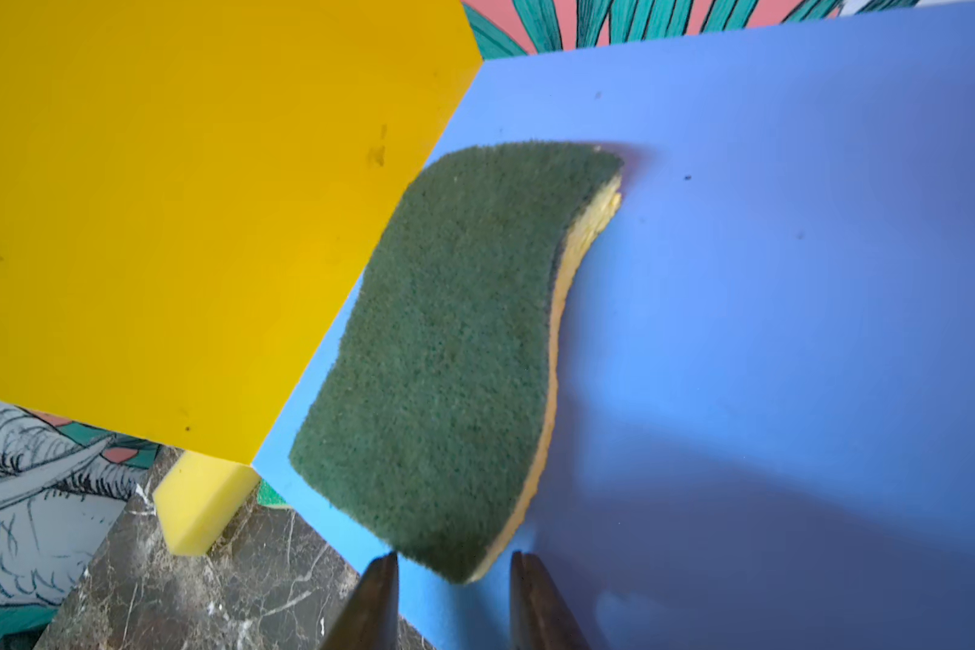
To reach the horizontal middle of the picture, the yellow side panel at pixel x=125, y=188 must slide right.
Relative to the wavy dark-green-on-yellow sponge at pixel x=453, y=358, the yellow side panel at pixel x=125, y=188 is on the left in the image.
In this shot, the vertical image direction of the wavy dark-green-on-yellow sponge at pixel x=453, y=358 with respect to the yellow side panel at pixel x=125, y=188 is down.
